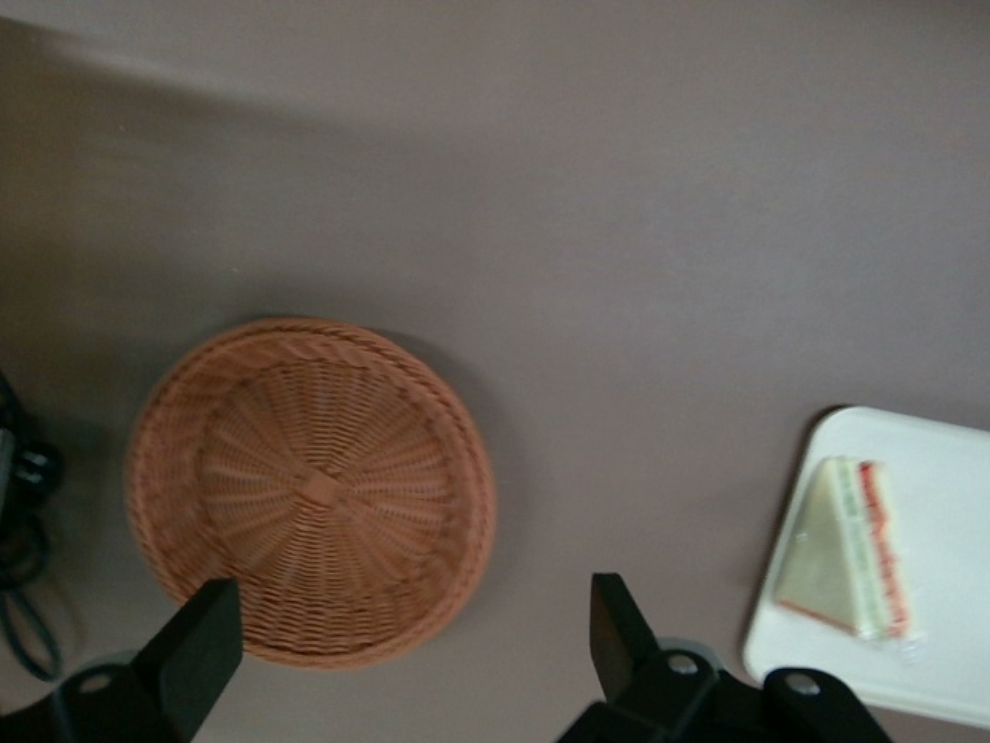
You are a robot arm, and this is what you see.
Check: the sandwich at (x=846, y=548) lies to the left of the end effector? Return a boolean.
=> False
With respect to the gripper, is the basket at (x=308, y=488) located on the left or on the right?
=> left
find the forward offset of the sandwich at (x=846, y=548) from the fingertips along the approach axis
Report lengths in inches.
=> 11.4
